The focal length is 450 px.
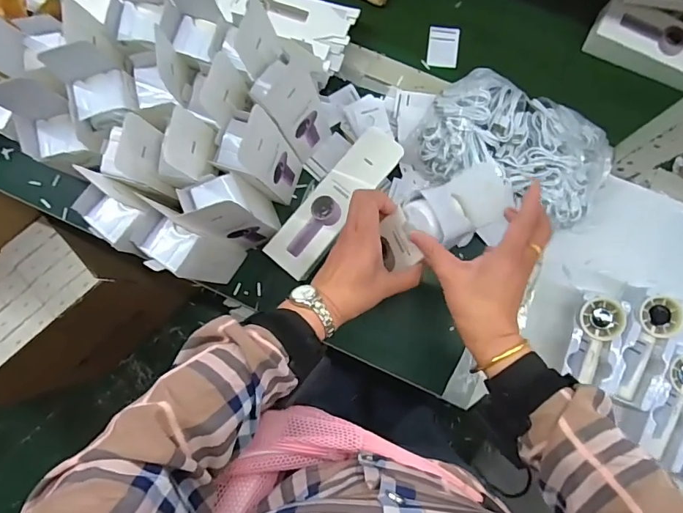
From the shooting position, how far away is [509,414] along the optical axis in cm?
40.3

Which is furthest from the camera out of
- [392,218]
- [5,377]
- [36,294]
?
[36,294]

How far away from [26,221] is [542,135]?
120.1 centimetres

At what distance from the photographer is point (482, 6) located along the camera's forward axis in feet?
2.36

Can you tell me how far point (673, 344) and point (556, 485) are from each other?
359mm

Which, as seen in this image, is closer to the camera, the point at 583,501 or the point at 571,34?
the point at 583,501

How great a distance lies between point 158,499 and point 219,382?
0.10m

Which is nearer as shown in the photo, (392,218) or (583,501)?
(583,501)

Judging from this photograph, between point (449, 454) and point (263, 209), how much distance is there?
1.435 feet

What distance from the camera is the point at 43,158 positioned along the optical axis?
22.70 inches

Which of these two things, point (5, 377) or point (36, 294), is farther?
point (36, 294)

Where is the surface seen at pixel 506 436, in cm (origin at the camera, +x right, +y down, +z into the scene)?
(15.2, 16.4, 40.4)

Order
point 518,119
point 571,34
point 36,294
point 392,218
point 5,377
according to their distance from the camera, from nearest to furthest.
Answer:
point 392,218 → point 518,119 → point 571,34 → point 5,377 → point 36,294

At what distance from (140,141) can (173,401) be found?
1.016ft

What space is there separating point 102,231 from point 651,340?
723 mm

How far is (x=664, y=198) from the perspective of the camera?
651mm

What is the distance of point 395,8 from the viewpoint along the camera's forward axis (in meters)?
0.73

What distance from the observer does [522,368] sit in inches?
16.03

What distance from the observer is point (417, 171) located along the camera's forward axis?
2.218 feet

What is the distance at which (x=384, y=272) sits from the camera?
0.48 m

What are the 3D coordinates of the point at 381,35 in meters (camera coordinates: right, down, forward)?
(0.066, -0.356, 0.724)

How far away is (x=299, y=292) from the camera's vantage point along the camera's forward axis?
1.514 ft

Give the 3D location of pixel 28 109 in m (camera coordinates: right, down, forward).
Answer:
(-0.376, -0.177, 0.563)
